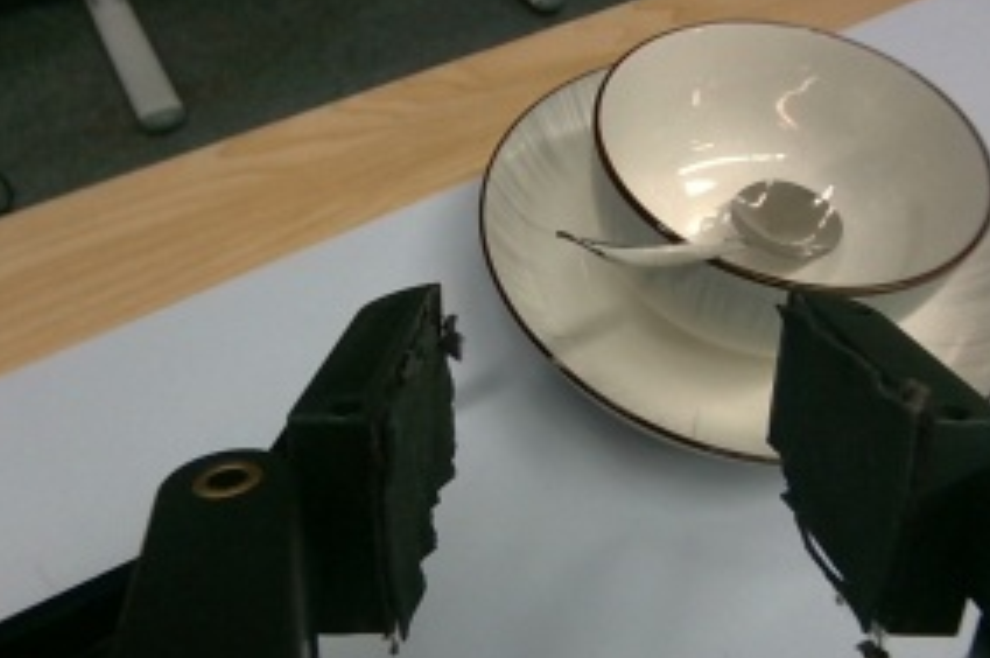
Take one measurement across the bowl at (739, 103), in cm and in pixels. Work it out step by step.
True span ≈ 11.3 cm
Edges: (599, 93), (988, 222)
Span in the image = √((988 − 599)² + (222 − 93)²) = 410 px
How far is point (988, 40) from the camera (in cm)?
38.4
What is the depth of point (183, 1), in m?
1.482
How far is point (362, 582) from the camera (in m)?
0.077
